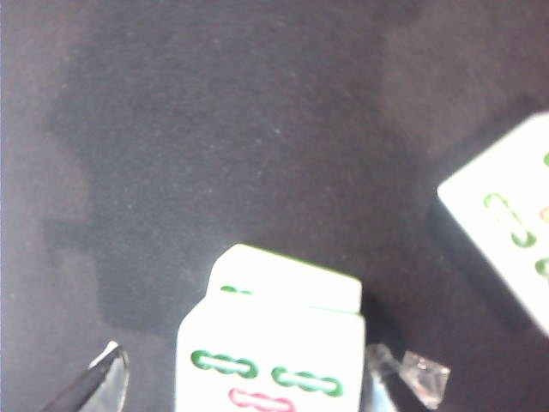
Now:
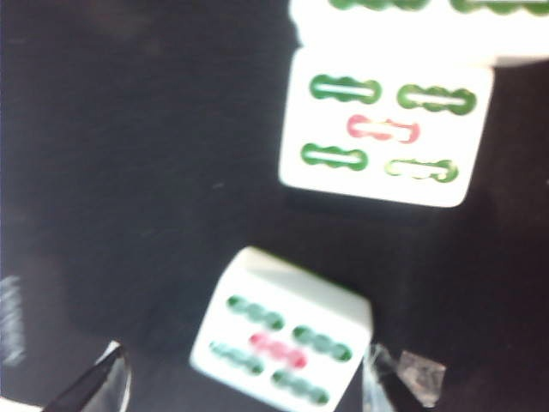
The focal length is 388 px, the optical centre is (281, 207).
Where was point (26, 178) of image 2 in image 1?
[17, 382]
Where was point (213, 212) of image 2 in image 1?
out of view
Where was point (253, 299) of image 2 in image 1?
out of view
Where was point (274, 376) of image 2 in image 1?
out of view
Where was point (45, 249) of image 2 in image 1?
out of view
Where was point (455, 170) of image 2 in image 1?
out of view
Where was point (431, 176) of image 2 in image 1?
out of view
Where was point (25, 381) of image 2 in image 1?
out of view
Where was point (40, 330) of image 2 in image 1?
out of view
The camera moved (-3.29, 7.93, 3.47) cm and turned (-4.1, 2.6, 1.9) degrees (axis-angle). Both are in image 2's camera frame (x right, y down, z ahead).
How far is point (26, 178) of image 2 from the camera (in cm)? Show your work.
In image 1: (17, 382)
Lens distortion: small
Without the rotation = (17, 382) rotated by (4.1, -2.6, -1.9) degrees = (5, 363)
Parallax in y = 363 − 178 = 185 px
Pixels from centre = 363 − 207 = 156 px
Depth = (focal length × move down − pixels from centre × move ahead) / parallax = (388 × 7.93 − 156 × 3.47) / 185 = (3076.84 − 541.32) / 185 = 2535.52 / 185 = 13.7 cm
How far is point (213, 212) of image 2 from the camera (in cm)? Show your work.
In image 1: out of view, so can't triangulate
Estimated depth ≈ 12.7 cm
